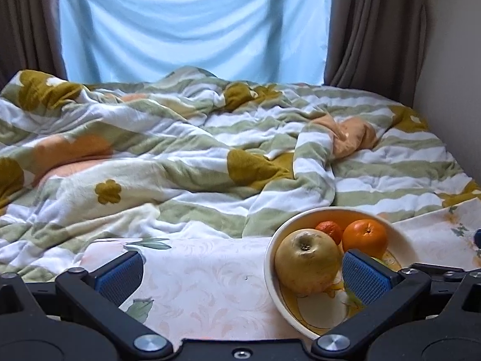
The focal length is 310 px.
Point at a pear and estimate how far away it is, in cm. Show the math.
Position in the image: (308, 260)
Edges: (301, 229), (315, 294)
Size in pixels = sqrt((315 - 301)**2 + (294 - 229)**2) = 66 px
Real size ~ 7.0 cm
Distance = focal length * real size / size in pixels = 310 * 7.0 / 66 = 32.9 cm
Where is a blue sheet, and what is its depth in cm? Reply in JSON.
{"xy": [191, 16], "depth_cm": 127.5}
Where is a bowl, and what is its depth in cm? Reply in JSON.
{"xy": [275, 246], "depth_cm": 34.9}
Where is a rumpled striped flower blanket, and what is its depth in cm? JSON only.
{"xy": [158, 158], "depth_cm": 76.6}
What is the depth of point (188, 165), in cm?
75.5
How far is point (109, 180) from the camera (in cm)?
69.7
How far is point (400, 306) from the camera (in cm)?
7.3
